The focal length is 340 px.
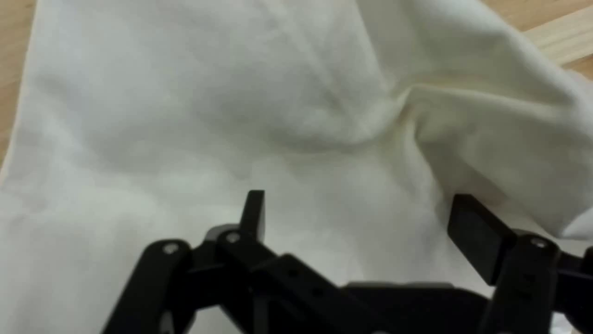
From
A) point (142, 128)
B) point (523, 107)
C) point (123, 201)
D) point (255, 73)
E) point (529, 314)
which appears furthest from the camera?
point (123, 201)

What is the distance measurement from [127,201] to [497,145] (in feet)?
0.582

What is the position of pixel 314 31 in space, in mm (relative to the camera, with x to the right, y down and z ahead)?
(7, -51, 128)

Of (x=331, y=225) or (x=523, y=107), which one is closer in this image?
(x=523, y=107)

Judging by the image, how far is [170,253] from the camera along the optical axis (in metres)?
0.102

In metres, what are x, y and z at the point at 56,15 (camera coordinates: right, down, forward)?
(-0.099, -0.062, 0.140)

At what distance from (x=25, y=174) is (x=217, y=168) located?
0.094 m

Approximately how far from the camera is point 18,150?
0.546 feet

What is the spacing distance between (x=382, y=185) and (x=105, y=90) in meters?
0.136

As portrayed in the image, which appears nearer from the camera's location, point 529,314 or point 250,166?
point 529,314

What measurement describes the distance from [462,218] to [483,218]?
0.62 inches

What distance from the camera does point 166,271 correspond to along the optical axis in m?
0.094

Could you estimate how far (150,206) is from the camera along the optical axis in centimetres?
18.5

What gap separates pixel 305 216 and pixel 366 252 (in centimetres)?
3.8

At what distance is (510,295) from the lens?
0.082 metres

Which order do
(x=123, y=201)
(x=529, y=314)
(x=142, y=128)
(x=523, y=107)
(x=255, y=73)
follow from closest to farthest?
(x=529, y=314) → (x=523, y=107) → (x=255, y=73) → (x=142, y=128) → (x=123, y=201)

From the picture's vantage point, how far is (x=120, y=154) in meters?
0.170

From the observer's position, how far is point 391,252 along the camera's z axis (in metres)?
0.179

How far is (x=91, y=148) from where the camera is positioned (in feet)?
0.548

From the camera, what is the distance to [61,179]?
17.3 centimetres

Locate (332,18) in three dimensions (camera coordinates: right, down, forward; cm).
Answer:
(1.3, -5.5, 12.6)

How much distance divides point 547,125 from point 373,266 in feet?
0.355

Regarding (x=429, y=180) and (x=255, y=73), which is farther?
(x=429, y=180)
